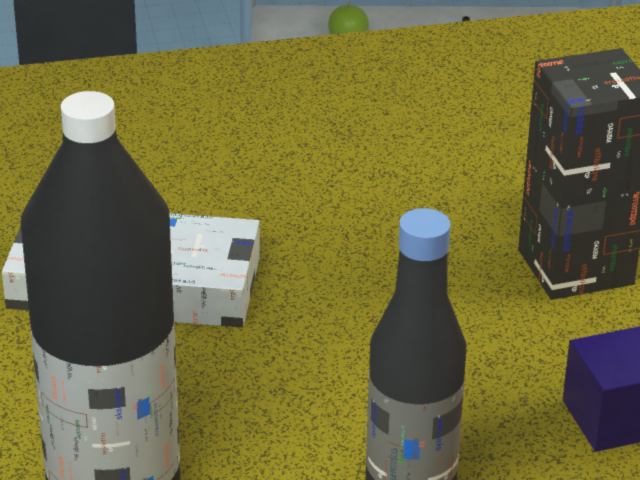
The camera sees the bottle seen at [101, 307] at a depth of 1.1 meters.
The box seen at [583, 174] has a depth from the camera of 1.4 meters.
Comparing the surface at [373, 437] and the surface at [331, 310], the more distant object is the surface at [331, 310].
Measured point to point, the bottle seen at [101, 307] and the box seen at [583, 174] are 0.4 meters apart.
As far as I can tell, the surface at [596, 446] is 1.3 meters from the camera.
The estimated distance from the surface at [331, 310] to the surface at [42, 399] is 0.3 meters.
Taking depth into account, the surface at [629, 213] and the surface at [216, 430] are 0.4 meters apart.
